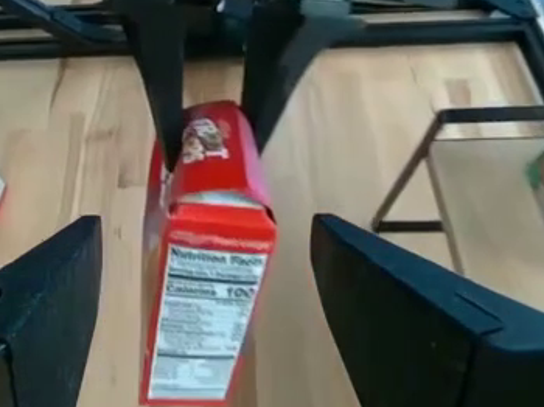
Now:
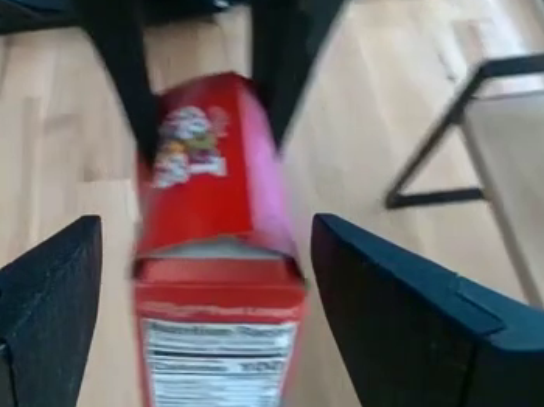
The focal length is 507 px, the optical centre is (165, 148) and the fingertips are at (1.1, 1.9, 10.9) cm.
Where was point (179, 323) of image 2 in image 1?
[191, 249]
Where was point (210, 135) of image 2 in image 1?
[218, 136]
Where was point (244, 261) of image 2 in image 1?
[239, 208]
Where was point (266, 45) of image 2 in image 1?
[253, 87]
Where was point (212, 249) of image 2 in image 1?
[218, 197]
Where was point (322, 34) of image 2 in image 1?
[293, 83]
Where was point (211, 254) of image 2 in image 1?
[217, 201]
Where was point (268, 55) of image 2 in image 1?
[255, 94]
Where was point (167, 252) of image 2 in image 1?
[188, 197]
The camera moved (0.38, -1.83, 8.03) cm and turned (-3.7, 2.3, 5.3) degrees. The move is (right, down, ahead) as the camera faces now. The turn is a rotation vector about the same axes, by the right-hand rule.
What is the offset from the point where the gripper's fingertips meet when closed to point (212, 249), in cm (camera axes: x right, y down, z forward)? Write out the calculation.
Match in image 1: (218, 197)
Lens distortion: small
Corrected for the turn = (218, 197) rotated by (3.7, -2.3, -5.3) degrees = (200, 160)
Parallax in y = 160 - 249 = -89 px
Pixels from centre = 160 - 148 = 12 px
Depth = (focal length * move down - pixels from centre * move ahead) / parallax = (507 * (-1.83) - 12 * 8.03) / (-89) = (-927.81 - 96.36) / (-89) = -1024.17 / (-89) = 11.5 cm
Right of the camera = (x - centre x) * depth / focal length = (212 - 165) * 11.5 / 507 = 1.1 cm
Down from the camera = (y - centre y) * depth / focal length = (249 - 148) * 11.5 / 507 = 2.3 cm
From the fingertips = (right, down, depth) - fingertips = (1.1, 2.3, 11.5) - (1.1, 1.9, 10.9) = (0.0, 0.4, 0.6) cm
Would the fingertips close on that exact spot? yes
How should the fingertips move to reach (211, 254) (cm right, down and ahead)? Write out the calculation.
Match in image 1: (217, 201)
Lens distortion: small
Corrected for the turn = (217, 201) rotated by (3.7, -2.3, -5.3) degrees = (199, 164)
Parallax in y = 164 - 254 = -90 px
Pixels from centre = 164 - 148 = 16 px
Depth = (focal length * move down - pixels from centre * move ahead) / parallax = (507 * (-1.83) - 16 * 8.03) / (-90) = (-927.81 - 128.48) / (-90) = -1056.29 / (-90) = 11.7 cm
Right of the camera = (x - centre x) * depth / focal length = (211 - 165) * 11.7 / 507 = 1.1 cm
Down from the camera = (y - centre y) * depth / focal length = (254 - 148) * 11.7 / 507 = 2.4 cm
From the fingertips = (right, down, depth) - fingertips = (1.1, 2.4, 11.7) - (1.1, 1.9, 10.9) = (0.0, 0.5, 0.8) cm
Would the fingertips close on that exact spot? maybe
